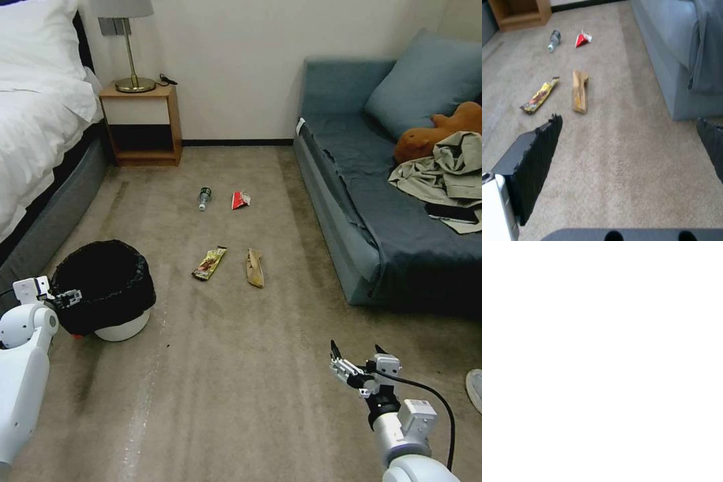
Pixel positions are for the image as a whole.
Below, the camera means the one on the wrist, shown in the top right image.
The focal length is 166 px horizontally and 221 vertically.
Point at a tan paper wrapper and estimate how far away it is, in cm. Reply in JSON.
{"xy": [580, 90], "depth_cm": 67.4}
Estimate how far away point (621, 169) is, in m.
0.49
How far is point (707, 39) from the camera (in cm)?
37.9
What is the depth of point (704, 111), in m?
0.56
